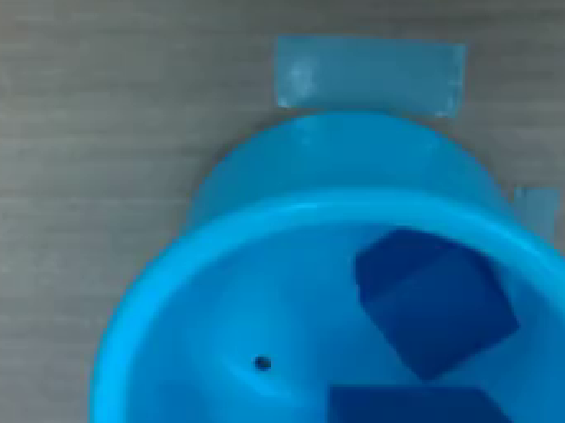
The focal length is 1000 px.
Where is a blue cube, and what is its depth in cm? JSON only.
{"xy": [432, 294], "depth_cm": 22.2}
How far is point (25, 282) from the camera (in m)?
0.267
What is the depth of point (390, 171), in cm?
18.6
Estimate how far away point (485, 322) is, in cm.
22.0
